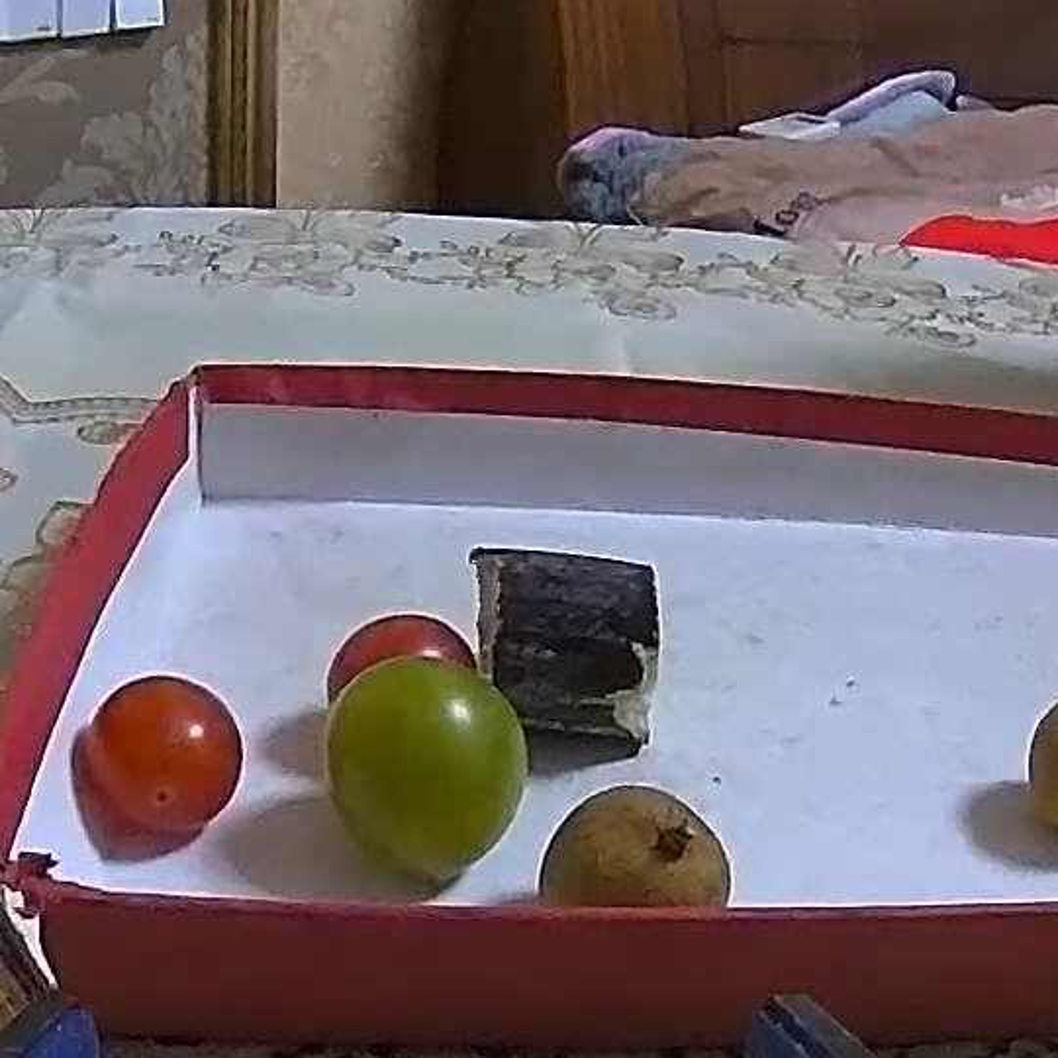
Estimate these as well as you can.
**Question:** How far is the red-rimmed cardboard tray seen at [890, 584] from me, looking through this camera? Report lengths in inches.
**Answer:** about 13.5 in

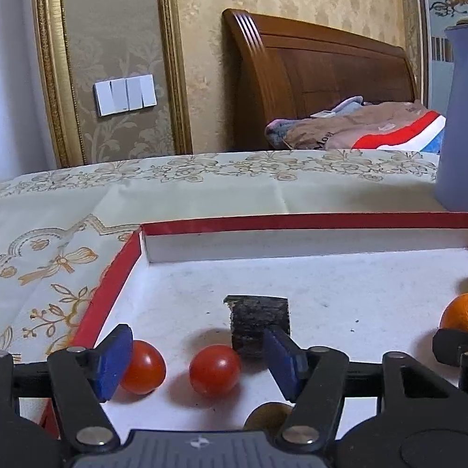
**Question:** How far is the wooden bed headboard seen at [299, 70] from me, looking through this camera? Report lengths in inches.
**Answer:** about 47.2 in

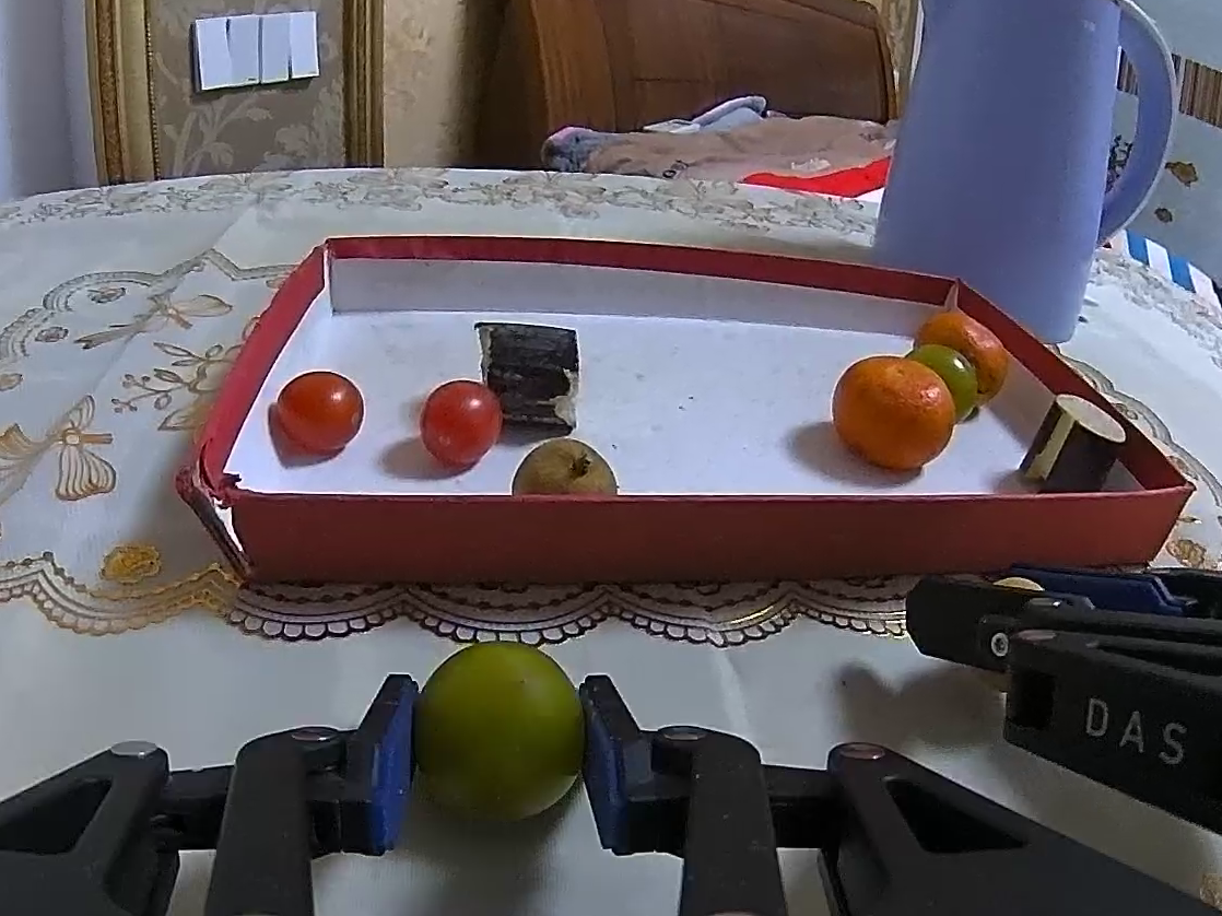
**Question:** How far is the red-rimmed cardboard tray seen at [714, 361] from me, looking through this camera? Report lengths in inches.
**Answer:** about 13.2 in

